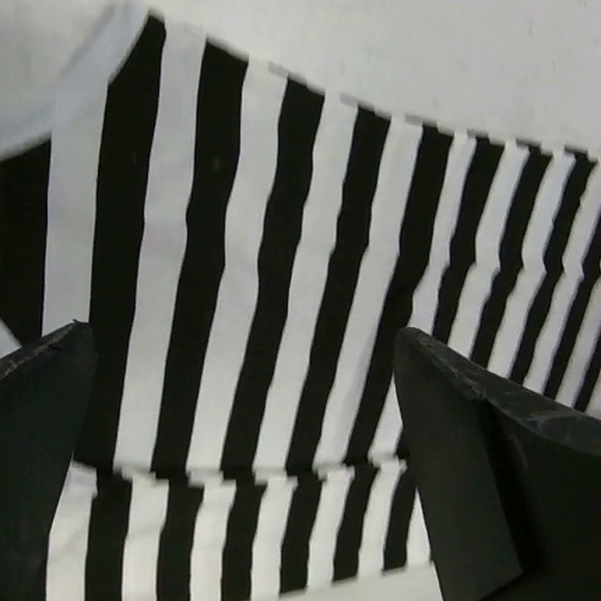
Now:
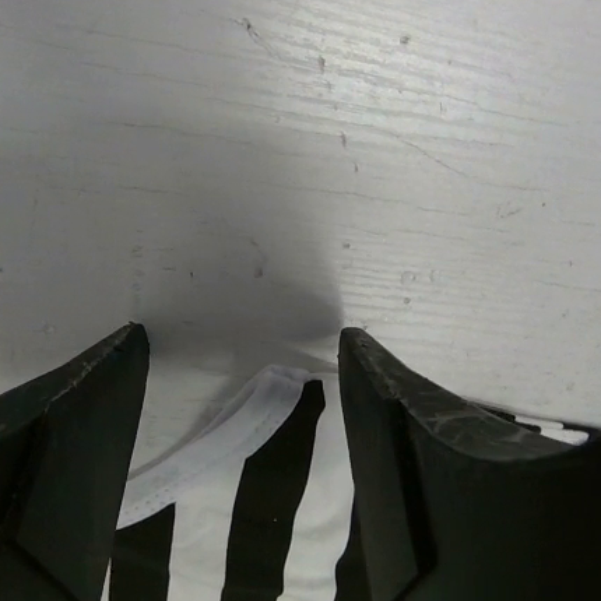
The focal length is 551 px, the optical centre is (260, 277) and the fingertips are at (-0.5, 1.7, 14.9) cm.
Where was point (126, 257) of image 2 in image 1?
out of view
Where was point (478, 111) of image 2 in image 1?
out of view
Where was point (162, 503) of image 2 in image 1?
[41, 132]
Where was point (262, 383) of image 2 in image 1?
[117, 12]
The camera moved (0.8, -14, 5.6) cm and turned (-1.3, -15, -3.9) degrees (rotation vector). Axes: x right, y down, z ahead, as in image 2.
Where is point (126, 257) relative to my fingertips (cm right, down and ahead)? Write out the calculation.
Match in image 1: out of view, so can't triangulate
Depth by eye ≈ 14.1 cm
Right of the camera = (x - centre x) * depth / focal length = (126 - 260) * 14.1 / 551 = -3.4 cm
Down from the camera = (y - centre y) * depth / focal length = (257 - 277) * 14.1 / 551 = -0.5 cm
From the fingertips = (right, down, depth) - fingertips = (-3.4, -0.5, 14.1) - (-0.5, 1.7, 14.9) = (-2.9, -2.2, -0.8) cm
Between the fingers? no
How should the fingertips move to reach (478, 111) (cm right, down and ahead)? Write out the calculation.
Match in image 1: out of view, so can't triangulate
Depth by eye ≈ 13.6 cm
Right of the camera = (x - centre x) * depth / focal length = (478 - 260) * 13.6 / 551 = 5.4 cm
Down from the camera = (y - centre y) * depth / focal length = (111 - 277) * 13.6 / 551 = -4.1 cm
From the fingertips = (right, down, depth) - fingertips = (5.4, -4.1, 13.6) - (-0.5, 1.7, 14.9) = (5.9, -5.8, -1.3) cm
Between the fingers? no
